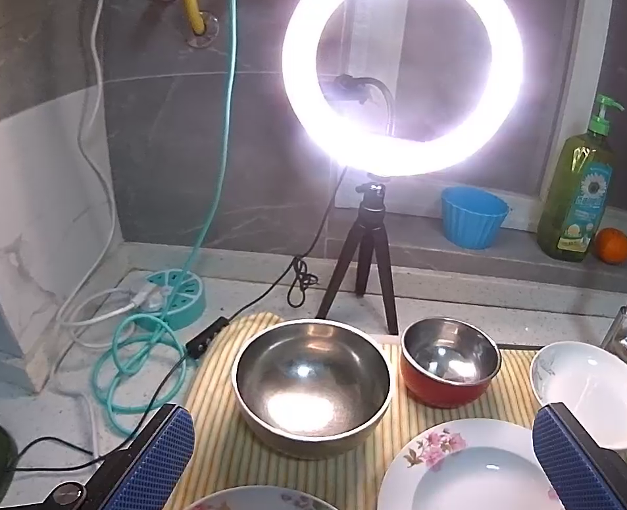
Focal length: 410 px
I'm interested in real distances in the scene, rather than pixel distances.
need distance the point at x=82, y=402 to the point at x=187, y=48
Answer:
Around 47 cm.
need distance the point at x=216, y=457 to the point at x=151, y=413
Answer:
Around 12 cm.
need distance the point at x=164, y=81 to the point at x=172, y=173
Answer:
Around 14 cm.
For my depth test, please say which of the point at x=164, y=81 and the point at x=151, y=413 is the farther object.
Answer:
The point at x=164, y=81.
the point at x=82, y=402 vs the point at x=172, y=173, which is further away
Answer:
The point at x=172, y=173.
From where this photo was taken, how far away is the point at x=252, y=480?
Answer:
Around 32 cm.
